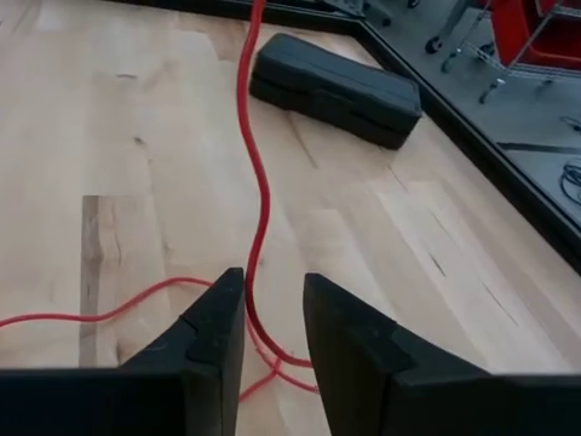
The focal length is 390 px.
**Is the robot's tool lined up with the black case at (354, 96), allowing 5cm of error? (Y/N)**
N

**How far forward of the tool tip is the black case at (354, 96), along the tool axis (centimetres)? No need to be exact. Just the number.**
27

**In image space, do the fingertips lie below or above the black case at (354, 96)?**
below

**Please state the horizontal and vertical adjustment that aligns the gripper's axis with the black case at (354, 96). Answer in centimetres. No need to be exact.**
right 9 and up 4

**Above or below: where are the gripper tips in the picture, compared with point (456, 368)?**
above

